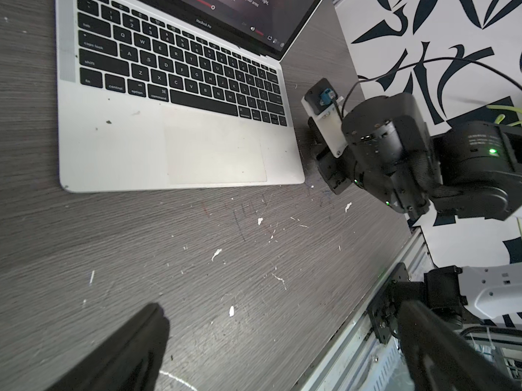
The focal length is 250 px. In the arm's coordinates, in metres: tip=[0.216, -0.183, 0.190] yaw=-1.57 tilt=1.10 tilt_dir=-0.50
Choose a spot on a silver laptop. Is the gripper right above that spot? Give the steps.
Silver laptop: at (176, 38)
Where the gripper would land: (138, 306)
Gap right in the image ~ -0.021 m (measured in the arm's xy plane; from this camera angle, the point appears right of the landing spot)
Gap up in the image ~ 0.279 m
Image right, in the arm's axes = (cos(yaw), sin(yaw)) = (cos(-1.57), sin(-1.57)) = (0.001, -1.000)
Image up, in the arm's axes = (-sin(yaw), cos(yaw)) = (1.000, 0.001)
Move = gap right * image right + gap up * image up = -0.021 * (0.001, -1.000) + 0.279 * (1.000, 0.001) = (0.279, 0.021) m
Goal = tip + move = (0.216, -0.183) + (0.279, 0.021) = (0.495, -0.162) m
Length of the move = sqrt(0.279**2 + 0.021**2) = 0.280 m
Lined up (within 0.02 m)? 0.280 >= 0.02, so no
